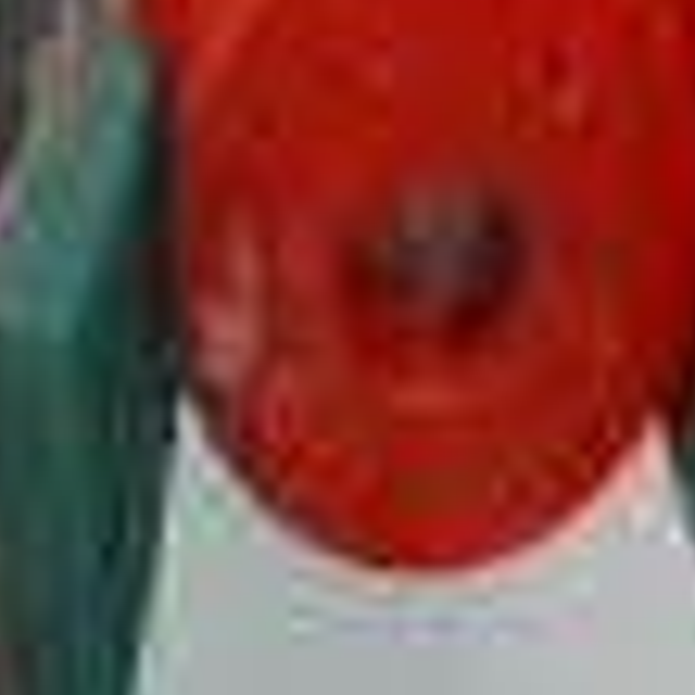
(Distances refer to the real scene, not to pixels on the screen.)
measured distance the point at 233,537 to the point at 486,663:
109 millimetres
measured depth of the point at 486,663:
338 millimetres
depth of the point at 638,499:
327 millimetres
lens-to-point at 435,625 distance:
332 millimetres
